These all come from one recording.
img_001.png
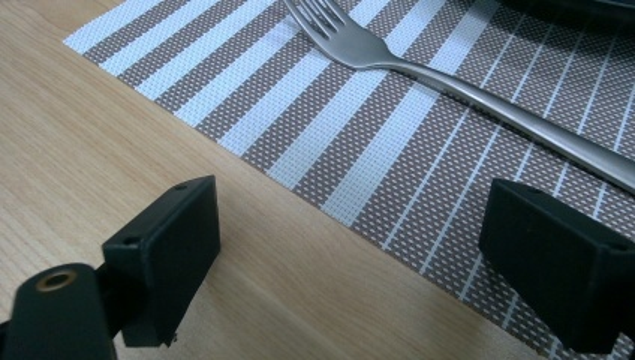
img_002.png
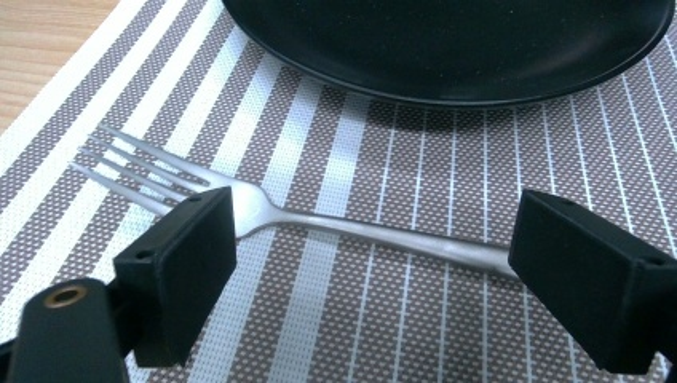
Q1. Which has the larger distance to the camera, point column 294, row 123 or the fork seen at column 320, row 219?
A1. point column 294, row 123

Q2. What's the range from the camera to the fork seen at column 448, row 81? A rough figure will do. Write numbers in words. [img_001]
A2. one hundred twenty-four millimetres

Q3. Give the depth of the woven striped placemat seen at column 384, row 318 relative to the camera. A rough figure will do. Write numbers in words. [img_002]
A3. one hundred seven millimetres

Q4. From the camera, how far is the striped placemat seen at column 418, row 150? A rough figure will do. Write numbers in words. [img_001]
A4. one hundred fourteen millimetres

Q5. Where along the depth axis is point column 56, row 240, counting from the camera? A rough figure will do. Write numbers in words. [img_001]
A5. ninety-nine millimetres

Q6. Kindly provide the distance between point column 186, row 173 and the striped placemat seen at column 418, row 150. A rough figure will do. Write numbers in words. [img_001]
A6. eighty millimetres

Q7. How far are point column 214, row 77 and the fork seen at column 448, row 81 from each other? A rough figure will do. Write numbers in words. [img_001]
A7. ninety-two millimetres

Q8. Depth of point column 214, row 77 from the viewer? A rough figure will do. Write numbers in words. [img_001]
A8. one hundred thirty-one millimetres

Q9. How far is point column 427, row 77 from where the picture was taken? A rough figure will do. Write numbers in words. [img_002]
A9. one hundred forty-three millimetres

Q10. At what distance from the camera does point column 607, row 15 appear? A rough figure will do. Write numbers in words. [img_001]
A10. one hundred twenty millimetres

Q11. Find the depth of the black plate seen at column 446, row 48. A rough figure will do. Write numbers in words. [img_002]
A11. one hundred sixty-one millimetres

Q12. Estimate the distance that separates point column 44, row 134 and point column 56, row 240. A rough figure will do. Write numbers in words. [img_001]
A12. forty-five millimetres

